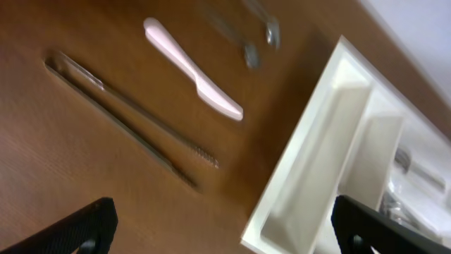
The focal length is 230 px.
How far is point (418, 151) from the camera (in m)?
0.429
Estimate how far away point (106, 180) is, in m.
0.255
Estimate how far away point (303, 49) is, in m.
0.397
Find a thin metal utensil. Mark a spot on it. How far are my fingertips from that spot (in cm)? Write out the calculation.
Where the fingertips would meet: at (224, 208), depth ≈ 9.5 cm
Thin metal utensil: at (49, 61), depth ≈ 25.5 cm
Ahead = object depth - fingertip depth = 25.5 - 9.5 = 16.0 cm
Right of the fingertips ≈ -19.8 cm
Down from the fingertips ≈ -10.9 cm
Total distance = sqrt(ahead^2 + right^2 + down^2) = sqrt(16.0^2 + (-19.8)^2 + (-10.9)^2) = 27.7 cm
